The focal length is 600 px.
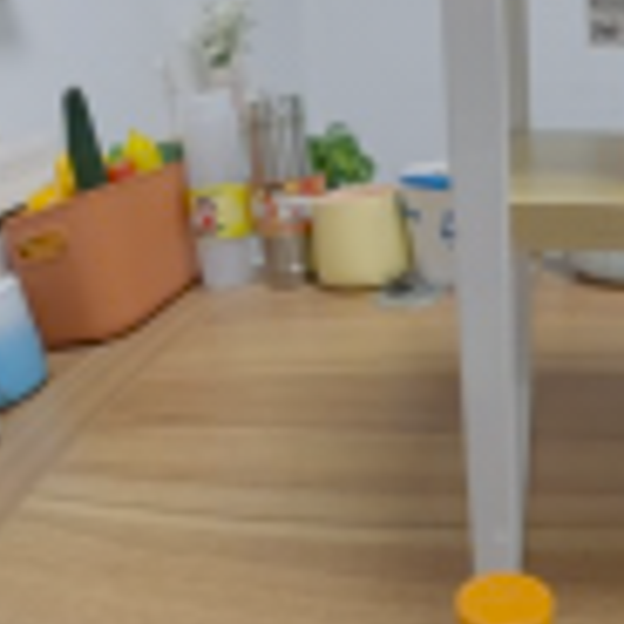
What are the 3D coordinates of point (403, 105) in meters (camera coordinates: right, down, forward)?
(0.259, -0.690, 1.871)

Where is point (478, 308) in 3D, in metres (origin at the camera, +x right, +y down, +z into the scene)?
(0.036, -0.001, 0.126)

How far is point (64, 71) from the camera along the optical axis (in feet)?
3.119

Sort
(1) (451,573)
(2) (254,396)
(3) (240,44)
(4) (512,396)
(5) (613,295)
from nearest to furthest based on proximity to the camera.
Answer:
1. (4) (512,396)
2. (1) (451,573)
3. (2) (254,396)
4. (5) (613,295)
5. (3) (240,44)

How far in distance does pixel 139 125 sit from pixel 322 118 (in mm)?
922

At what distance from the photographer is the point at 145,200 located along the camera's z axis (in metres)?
0.582

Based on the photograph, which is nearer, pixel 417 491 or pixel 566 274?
pixel 417 491

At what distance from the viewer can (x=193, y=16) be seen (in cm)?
130.9

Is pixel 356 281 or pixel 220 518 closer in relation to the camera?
pixel 220 518

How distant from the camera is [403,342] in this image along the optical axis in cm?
44.5

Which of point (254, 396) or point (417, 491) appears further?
point (254, 396)

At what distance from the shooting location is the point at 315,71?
192.6 centimetres

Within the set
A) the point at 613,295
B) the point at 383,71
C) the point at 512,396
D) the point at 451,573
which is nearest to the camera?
the point at 512,396

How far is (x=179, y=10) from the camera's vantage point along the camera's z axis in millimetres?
1255

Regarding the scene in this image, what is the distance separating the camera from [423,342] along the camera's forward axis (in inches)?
17.28

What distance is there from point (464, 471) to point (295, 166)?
0.390 metres

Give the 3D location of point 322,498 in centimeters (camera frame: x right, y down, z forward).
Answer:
(0.3, 9.2, 28.8)

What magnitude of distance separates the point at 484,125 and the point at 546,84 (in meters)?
1.847

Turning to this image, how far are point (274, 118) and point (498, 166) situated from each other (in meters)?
0.489

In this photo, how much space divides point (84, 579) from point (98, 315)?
1.141ft

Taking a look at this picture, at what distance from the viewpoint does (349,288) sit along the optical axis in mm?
572

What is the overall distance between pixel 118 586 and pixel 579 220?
0.254 metres

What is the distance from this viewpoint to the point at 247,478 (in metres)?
0.318
